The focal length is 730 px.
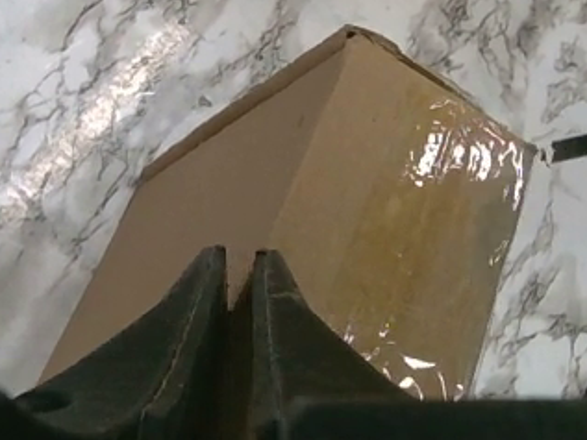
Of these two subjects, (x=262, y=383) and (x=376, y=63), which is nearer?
(x=262, y=383)

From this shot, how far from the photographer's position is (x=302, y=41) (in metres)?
0.39

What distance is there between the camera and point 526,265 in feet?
1.42

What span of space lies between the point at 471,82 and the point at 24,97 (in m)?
0.26

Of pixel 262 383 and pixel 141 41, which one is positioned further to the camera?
pixel 141 41

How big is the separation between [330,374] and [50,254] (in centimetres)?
25.2

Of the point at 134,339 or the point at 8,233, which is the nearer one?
the point at 134,339

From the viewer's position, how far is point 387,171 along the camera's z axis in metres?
0.17

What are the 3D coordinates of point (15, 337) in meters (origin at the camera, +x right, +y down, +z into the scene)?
(-0.116, 0.049, 0.301)

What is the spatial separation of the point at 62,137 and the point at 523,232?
268mm

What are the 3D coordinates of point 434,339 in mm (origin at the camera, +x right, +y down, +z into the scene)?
(31, 26, 165)

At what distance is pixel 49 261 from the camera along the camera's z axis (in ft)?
1.02

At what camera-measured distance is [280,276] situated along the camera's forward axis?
12.9 cm

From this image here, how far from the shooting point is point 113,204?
328 millimetres

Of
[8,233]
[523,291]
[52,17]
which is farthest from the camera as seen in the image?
[523,291]

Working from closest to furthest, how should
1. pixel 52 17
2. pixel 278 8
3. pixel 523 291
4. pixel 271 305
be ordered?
1. pixel 271 305
2. pixel 52 17
3. pixel 278 8
4. pixel 523 291

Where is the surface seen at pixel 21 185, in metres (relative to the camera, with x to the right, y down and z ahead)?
(-0.119, -0.015, 0.312)

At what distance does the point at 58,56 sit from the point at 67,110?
0.086ft

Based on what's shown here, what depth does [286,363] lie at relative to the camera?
0.290 feet

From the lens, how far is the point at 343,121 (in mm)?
165

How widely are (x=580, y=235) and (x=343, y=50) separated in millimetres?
332

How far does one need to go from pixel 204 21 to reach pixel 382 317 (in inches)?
9.74

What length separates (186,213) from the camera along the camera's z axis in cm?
22.2
